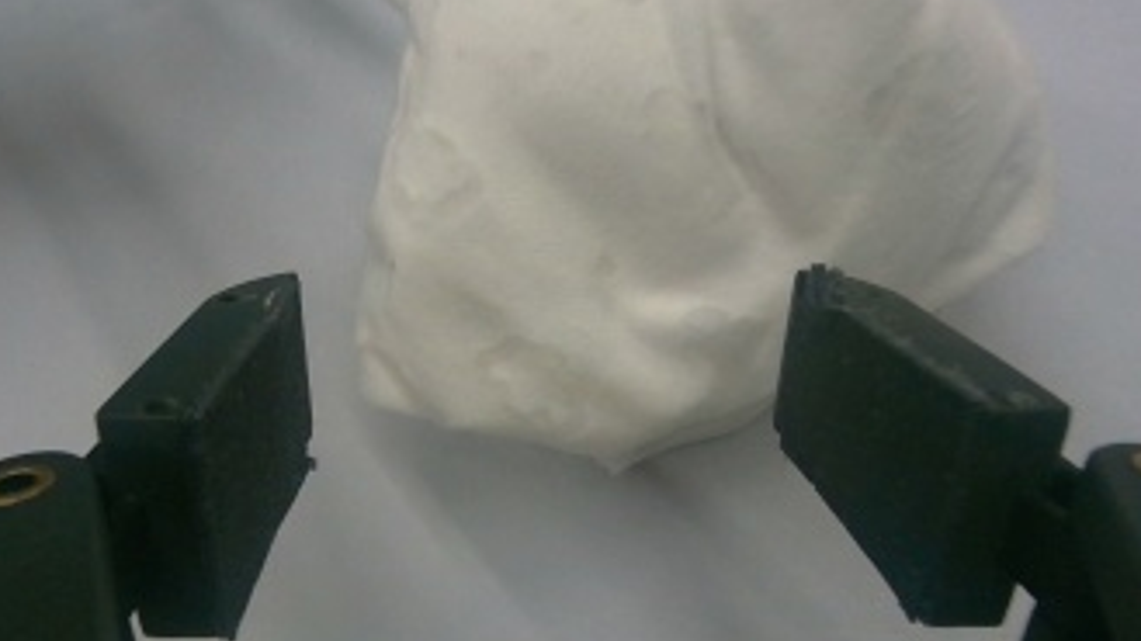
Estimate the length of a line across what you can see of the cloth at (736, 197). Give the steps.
Real size ≈ 10.4 cm
Opposite edges: (376, 197), (1052, 197)
Size in the image = 1052 − 376 = 676 px
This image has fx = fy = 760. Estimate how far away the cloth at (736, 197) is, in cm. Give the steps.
Distance = focal length × real size / size in the image = 760 × 10.4 / 676 = 11.7 cm
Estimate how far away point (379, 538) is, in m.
0.172
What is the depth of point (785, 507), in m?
0.151
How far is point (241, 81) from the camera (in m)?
0.256
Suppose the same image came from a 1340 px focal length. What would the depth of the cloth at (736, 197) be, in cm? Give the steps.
Distance = focal length × real size / size in the image = 1340 × 10.4 / 676 = 20.6 cm
